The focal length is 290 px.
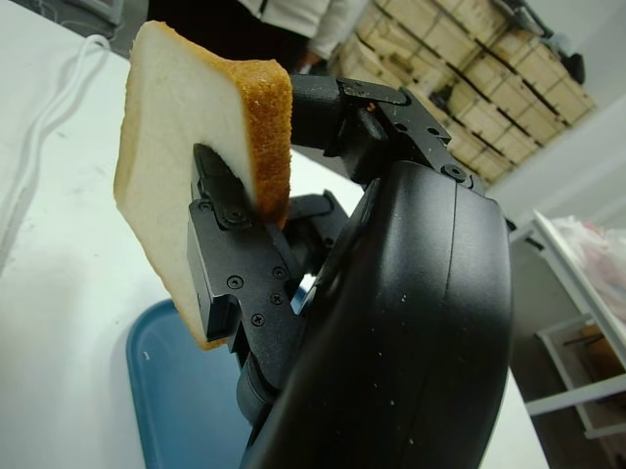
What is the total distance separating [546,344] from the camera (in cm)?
204.2

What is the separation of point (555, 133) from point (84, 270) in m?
4.049

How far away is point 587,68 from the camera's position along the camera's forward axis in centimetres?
274.9

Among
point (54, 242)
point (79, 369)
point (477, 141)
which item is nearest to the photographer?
point (79, 369)

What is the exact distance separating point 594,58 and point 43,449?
427.0 centimetres

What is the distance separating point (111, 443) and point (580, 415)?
107.36 inches

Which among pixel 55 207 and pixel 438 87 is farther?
pixel 438 87

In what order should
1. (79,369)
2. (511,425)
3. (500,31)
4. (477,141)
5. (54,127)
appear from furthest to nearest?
(477,141) → (500,31) → (511,425) → (54,127) → (79,369)

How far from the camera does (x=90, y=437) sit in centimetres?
16.0

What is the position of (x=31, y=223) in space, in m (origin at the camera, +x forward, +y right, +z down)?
(0.212, -0.198, -0.004)

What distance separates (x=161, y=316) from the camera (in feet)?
0.710

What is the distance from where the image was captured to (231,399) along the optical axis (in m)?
0.210

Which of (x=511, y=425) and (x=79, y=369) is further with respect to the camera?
(x=511, y=425)

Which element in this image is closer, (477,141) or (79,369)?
(79,369)

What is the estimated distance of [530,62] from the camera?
268.3 cm

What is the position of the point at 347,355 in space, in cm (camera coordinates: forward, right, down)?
(5.1, 0.8, 2.2)

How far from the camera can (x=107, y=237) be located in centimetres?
23.4

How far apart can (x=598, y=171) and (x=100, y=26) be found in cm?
437.8

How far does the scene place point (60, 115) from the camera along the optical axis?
0.279m

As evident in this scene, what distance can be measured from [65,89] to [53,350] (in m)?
0.270

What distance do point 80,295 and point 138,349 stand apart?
0.055 meters

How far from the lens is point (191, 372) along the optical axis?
0.206 m

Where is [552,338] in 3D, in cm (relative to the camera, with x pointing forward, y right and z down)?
(207.8, 179.4, 78.6)
